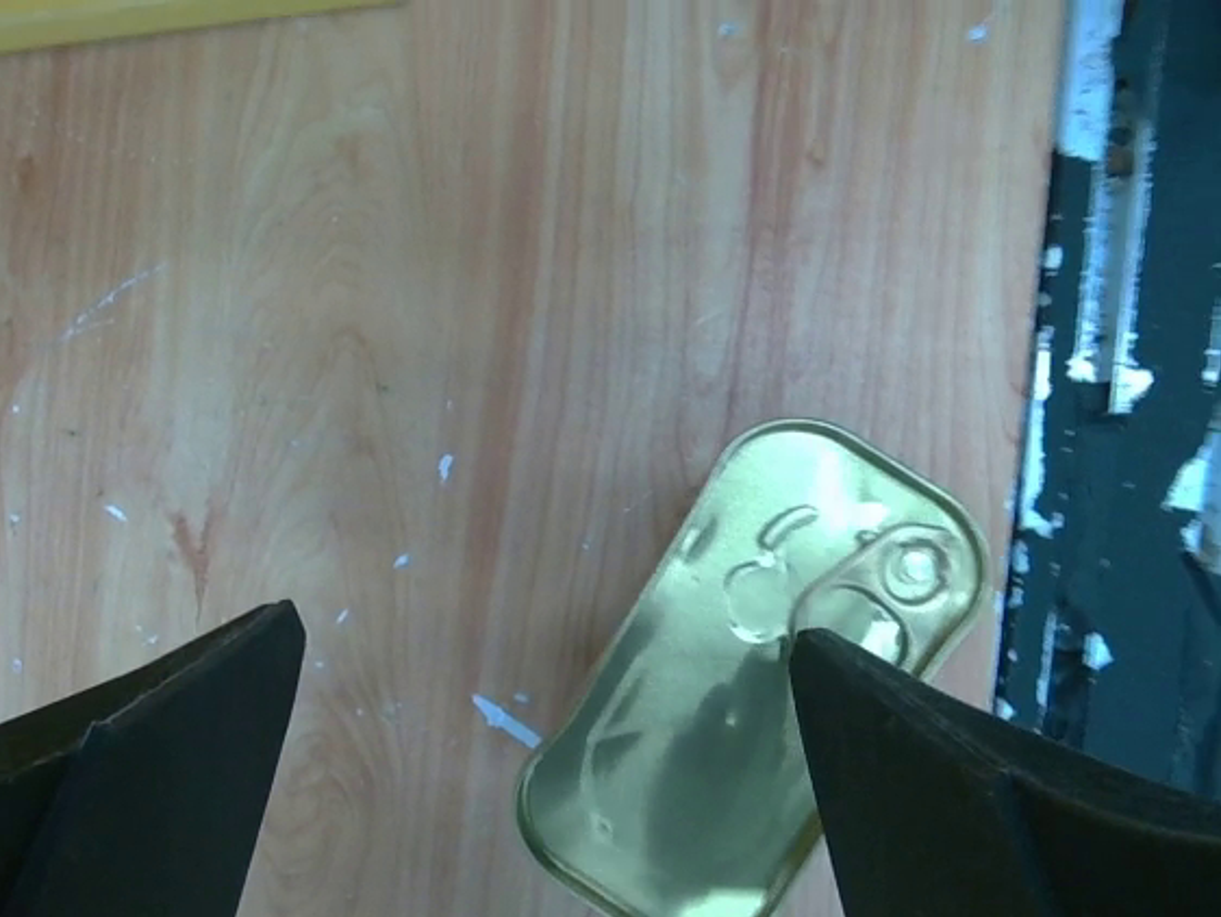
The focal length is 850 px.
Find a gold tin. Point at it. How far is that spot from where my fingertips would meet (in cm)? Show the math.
Where the fingertips would meet: at (543, 635), depth ≈ 14.9 cm
Gold tin: at (668, 805), depth ≈ 15.6 cm
Ahead = object depth − fingertip depth = 15.6 − 14.9 = 0.7 cm
Right of the fingertips ≈ 2.3 cm
Down from the fingertips ≈ 3.2 cm
Straight-line distance = √(ahead² + right² + down²) = √(0.7² + 2.3² + 3.2²) = 4.0 cm
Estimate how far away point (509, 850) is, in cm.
21.4
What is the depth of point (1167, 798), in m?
0.079
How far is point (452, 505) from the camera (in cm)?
21.4
